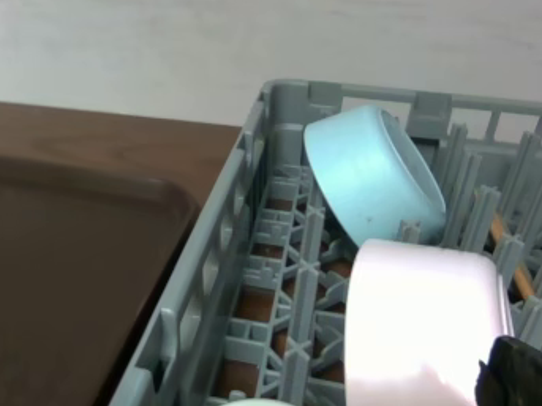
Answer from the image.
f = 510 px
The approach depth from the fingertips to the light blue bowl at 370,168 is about 225 millimeters.
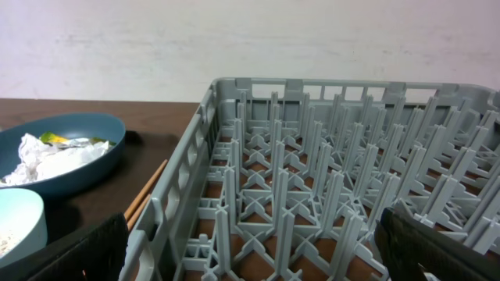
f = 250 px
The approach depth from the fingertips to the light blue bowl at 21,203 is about 149 millimeters.
